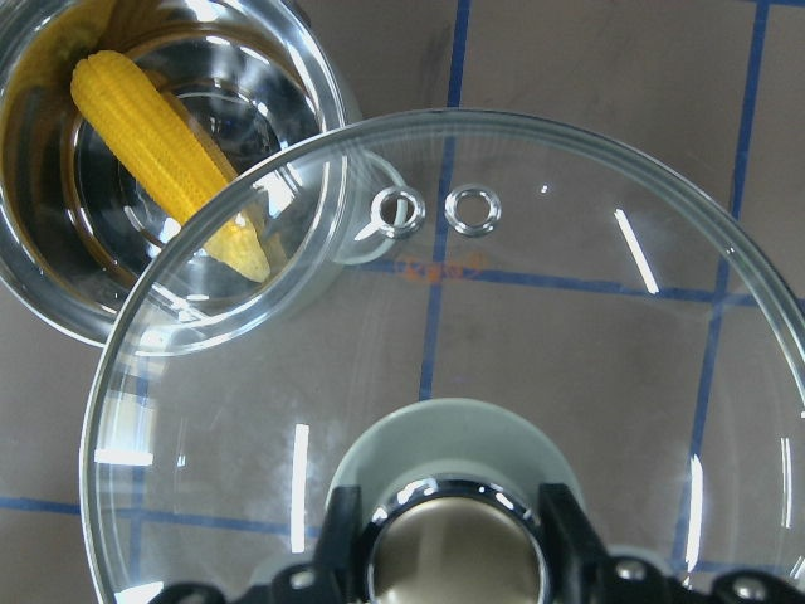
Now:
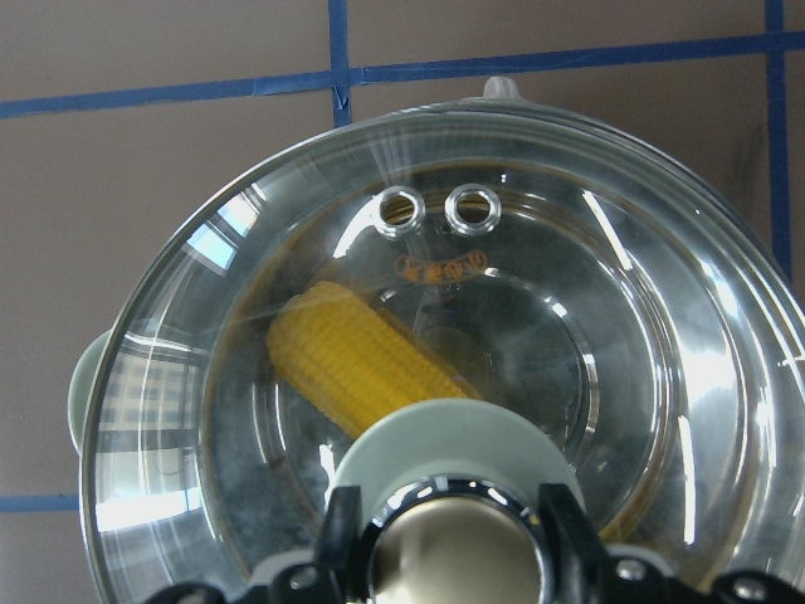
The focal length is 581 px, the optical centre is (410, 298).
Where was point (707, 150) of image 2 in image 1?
[409, 35]
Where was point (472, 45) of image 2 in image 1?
out of view
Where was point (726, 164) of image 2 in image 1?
[421, 47]
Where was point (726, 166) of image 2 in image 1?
[420, 49]
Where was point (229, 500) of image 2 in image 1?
[14, 185]
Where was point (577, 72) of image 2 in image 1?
out of view
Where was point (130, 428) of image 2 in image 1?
out of view
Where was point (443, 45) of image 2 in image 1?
out of view
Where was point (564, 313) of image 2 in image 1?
[266, 116]
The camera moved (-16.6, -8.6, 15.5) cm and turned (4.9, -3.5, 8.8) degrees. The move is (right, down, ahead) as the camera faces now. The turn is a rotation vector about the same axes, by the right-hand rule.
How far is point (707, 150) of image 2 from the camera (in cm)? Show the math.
In image 1: (409, 35)
Lens distortion: small
Without the rotation = (409, 35) rotated by (-4.9, 3.5, -8.8) degrees = (409, 93)
Shift in x = 409 - 707 = -298 px
Pixels from centre = 409 - 410 = -1 px
Depth = (focal length * move right - pixels from centre * move ahead) / shift = (581 * (-16.6) - (-1) * 15.5) / (-298) = (-9644.6 - (-15.5)) / (-298) = -9629.1 / (-298) = 32.3 cm
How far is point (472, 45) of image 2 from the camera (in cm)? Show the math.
In image 1: out of view, so can't triangulate
Depth by eye ~ 32.7 cm
